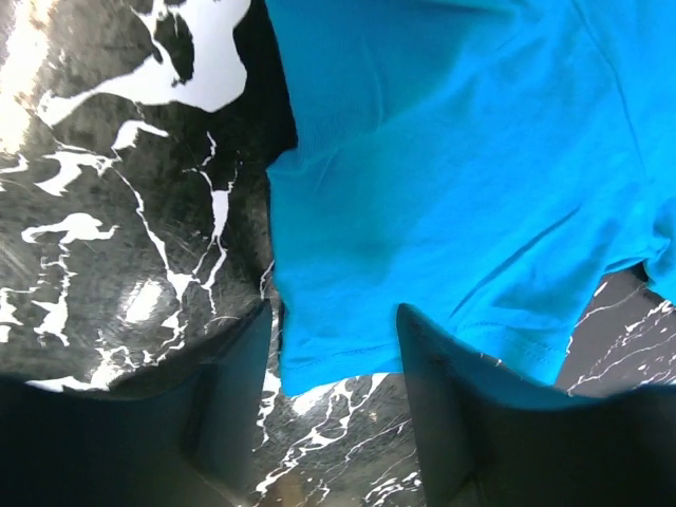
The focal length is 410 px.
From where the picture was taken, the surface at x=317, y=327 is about 7 in away.
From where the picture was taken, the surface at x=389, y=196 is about 5 in away.
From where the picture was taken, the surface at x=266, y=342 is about 5 in away.
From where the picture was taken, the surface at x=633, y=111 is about 6 in away.
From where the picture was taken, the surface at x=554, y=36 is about 5 in away.
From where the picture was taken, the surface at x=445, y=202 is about 6 in away.
